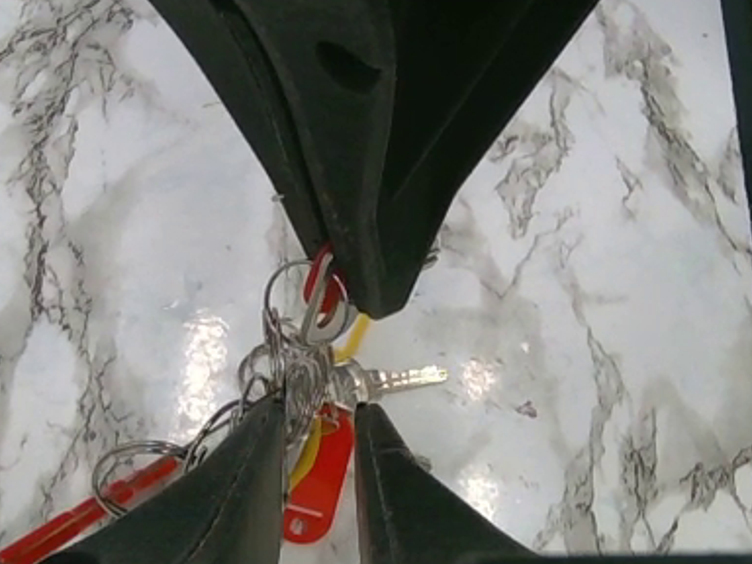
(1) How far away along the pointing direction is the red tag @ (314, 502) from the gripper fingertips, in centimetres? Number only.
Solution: 4.3
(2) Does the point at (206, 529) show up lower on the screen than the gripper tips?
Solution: yes
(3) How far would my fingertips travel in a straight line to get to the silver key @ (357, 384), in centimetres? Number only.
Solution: 14.5
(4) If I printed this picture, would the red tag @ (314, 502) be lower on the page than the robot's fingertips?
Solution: yes
